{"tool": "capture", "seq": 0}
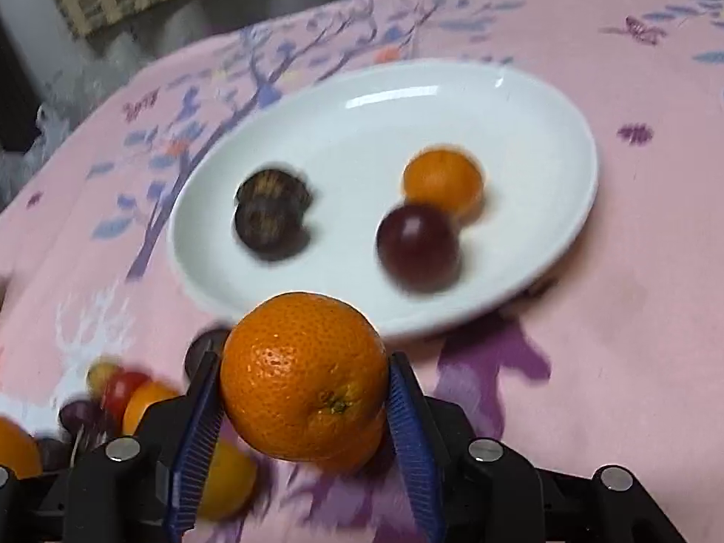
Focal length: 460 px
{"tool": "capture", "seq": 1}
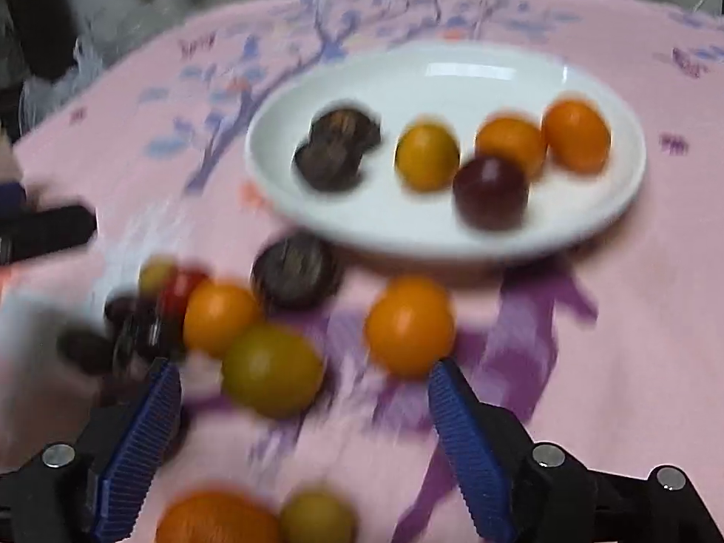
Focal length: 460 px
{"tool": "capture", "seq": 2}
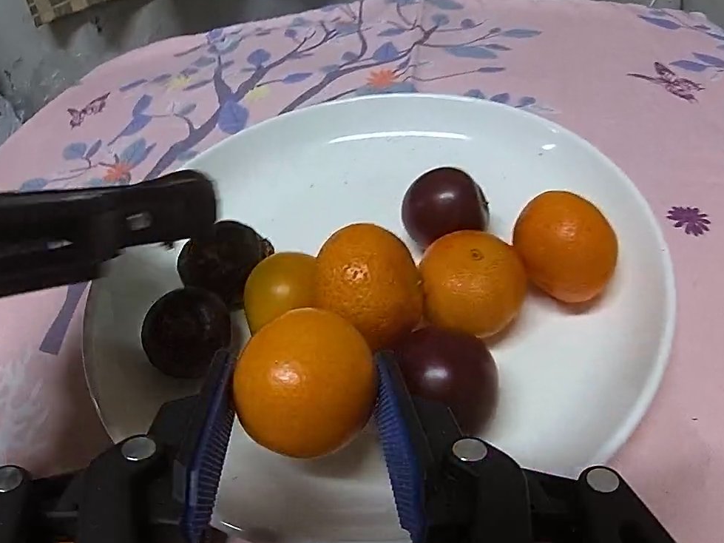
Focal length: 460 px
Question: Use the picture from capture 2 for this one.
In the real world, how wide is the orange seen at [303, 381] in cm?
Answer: 3.7 centimeters

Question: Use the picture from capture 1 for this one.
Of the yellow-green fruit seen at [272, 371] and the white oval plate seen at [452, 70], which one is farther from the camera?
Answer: the white oval plate

